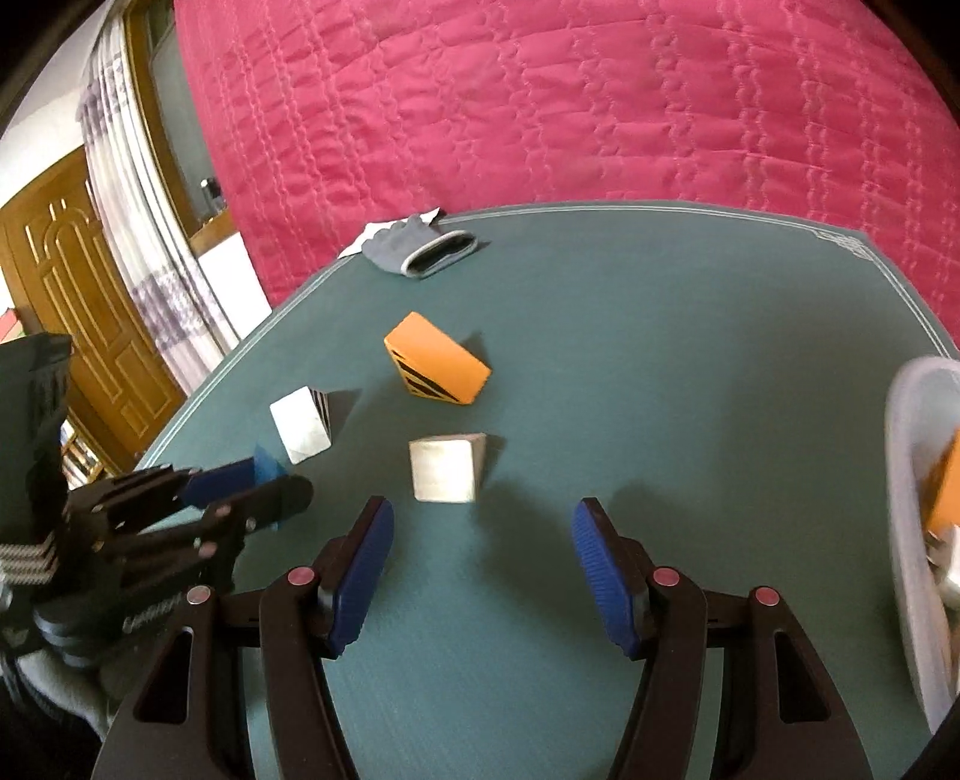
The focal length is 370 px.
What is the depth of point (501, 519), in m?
0.151
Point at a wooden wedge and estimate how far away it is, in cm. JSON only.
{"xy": [444, 468], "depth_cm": 16.0}
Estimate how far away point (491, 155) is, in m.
0.430
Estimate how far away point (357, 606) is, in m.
0.077
